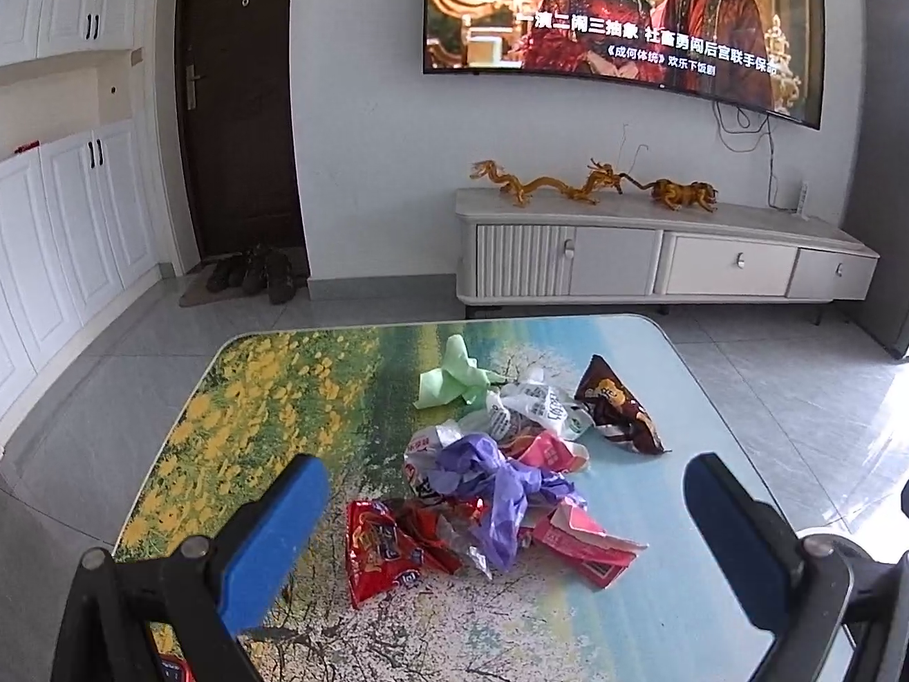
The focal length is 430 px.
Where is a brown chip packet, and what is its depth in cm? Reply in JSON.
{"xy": [616, 405], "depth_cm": 35.5}
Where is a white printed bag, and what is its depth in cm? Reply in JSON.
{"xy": [540, 409], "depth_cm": 33.0}
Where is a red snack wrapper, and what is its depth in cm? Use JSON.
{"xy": [381, 550], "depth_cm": 24.4}
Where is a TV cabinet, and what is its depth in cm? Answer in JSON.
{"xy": [651, 253], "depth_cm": 127.3}
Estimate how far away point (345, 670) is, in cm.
18.5
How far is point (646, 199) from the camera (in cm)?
139.7
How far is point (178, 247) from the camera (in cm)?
177.1
